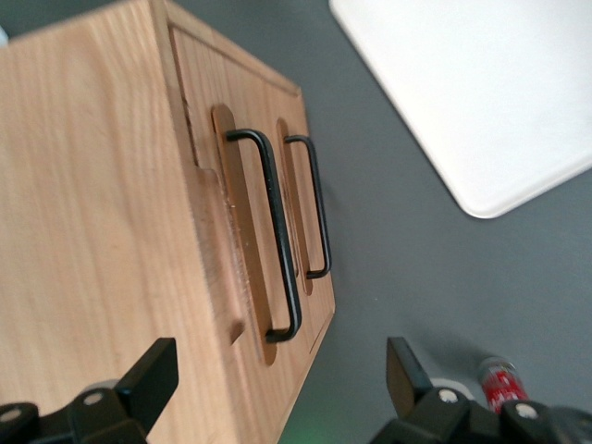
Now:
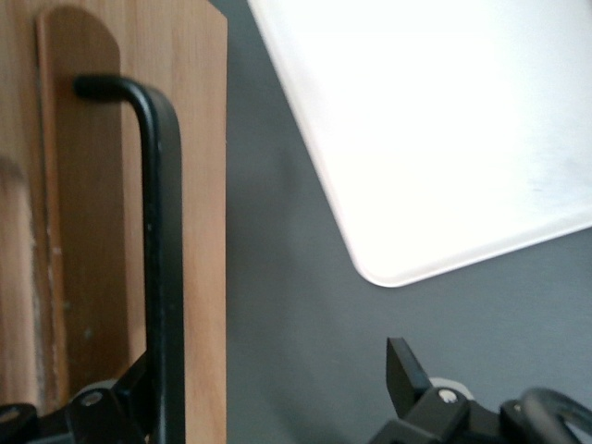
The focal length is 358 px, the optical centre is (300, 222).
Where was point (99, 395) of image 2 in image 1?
on the gripper
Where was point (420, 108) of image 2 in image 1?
[497, 79]
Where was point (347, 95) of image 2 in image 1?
[436, 80]
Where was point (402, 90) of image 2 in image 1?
[481, 67]
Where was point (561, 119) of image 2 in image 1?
out of view
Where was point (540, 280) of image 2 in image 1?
out of view
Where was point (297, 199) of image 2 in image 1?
[407, 167]
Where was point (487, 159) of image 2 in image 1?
[558, 107]
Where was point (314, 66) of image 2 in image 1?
[406, 62]
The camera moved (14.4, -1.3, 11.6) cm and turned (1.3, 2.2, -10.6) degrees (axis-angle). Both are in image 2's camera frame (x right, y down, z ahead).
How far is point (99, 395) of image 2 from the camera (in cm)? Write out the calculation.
Match in image 1: it moves with the camera, so can't triangulate
Depth ≈ 10.1 cm
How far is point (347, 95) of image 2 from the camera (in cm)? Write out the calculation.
Match in image 1: (436, 80)
Lens distortion: small
Corrected for the turn = (436, 80) rotated by (-1.3, -2.2, 10.6) degrees = (442, 117)
Parallax in x = 442 - 347 = 95 px
Pixels from centre = 442 - 300 = 142 px
Depth = (focal length · move right - pixels from centre · move ahead) / parallax = (358 · 14.4 - 142 · 11.6) / 95 = (5155.2 - 1647.2) / 95 = 3508 / 95 = 36.9 cm
